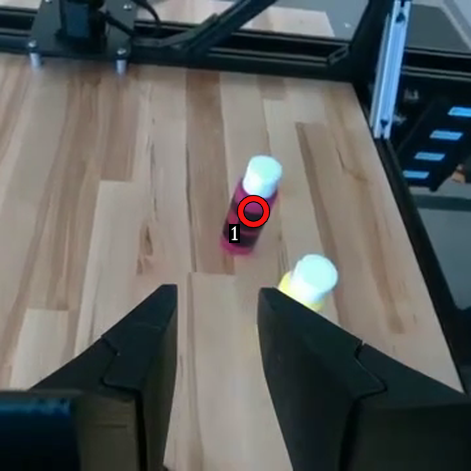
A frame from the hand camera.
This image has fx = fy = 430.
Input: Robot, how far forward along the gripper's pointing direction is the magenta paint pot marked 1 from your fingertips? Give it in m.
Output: 0.232m
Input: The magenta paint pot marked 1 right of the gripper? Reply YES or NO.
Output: YES
